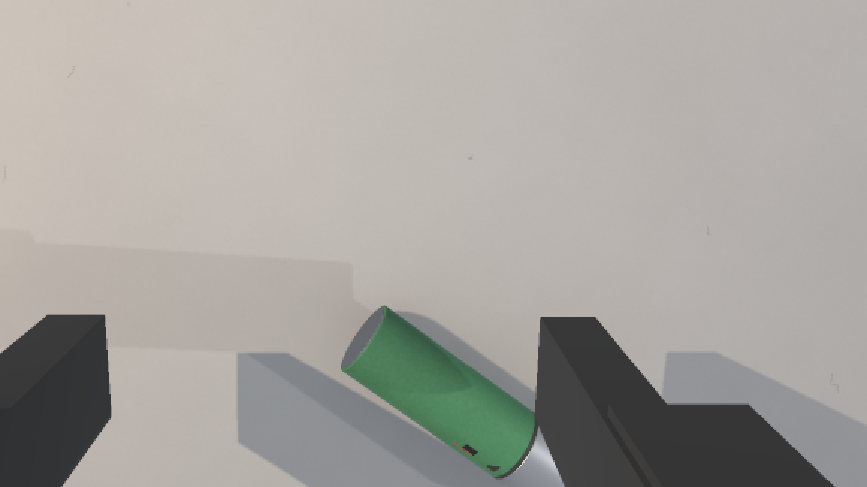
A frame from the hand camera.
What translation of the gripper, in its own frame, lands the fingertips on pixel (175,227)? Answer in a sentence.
In gripper coordinates, the offset from the fingertips to pixel (175,227) is 38 millimeters to the left, 23 millimeters up and 28 millimeters forward.
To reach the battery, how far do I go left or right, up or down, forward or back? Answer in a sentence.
The fingertips will meet the battery after a gripper-frame move of 29 millimeters to the right, 14 millimeters down and 8 millimeters forward.
